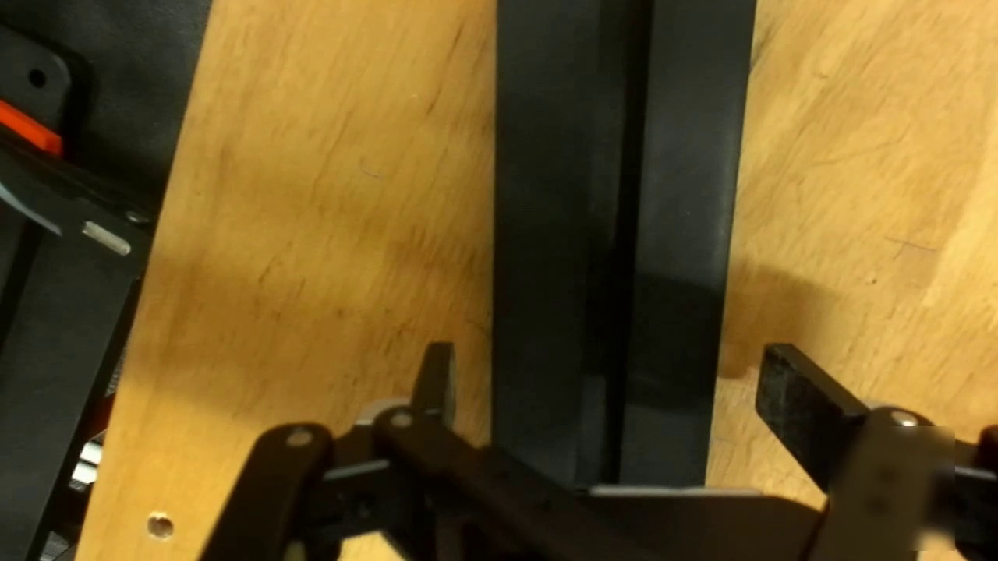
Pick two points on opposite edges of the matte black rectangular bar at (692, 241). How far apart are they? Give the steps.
True span ≈ 2.4 cm
Opposite edges: (637, 236), (728, 245)
Apparent span = sqrt((728 - 637)^2 + (245 - 236)^2) = 91 px
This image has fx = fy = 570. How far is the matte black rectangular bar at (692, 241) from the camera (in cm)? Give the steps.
Depth = focal length * true span / apparent span = 570 * 2.4 / 91 = 15.0 cm
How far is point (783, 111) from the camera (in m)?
0.159
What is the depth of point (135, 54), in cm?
24.1
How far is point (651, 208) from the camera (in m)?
0.154
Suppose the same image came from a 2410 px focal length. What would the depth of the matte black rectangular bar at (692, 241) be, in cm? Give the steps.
Depth = focal length * true span / apparent span = 2410 * 2.4 / 91 = 63.6 cm
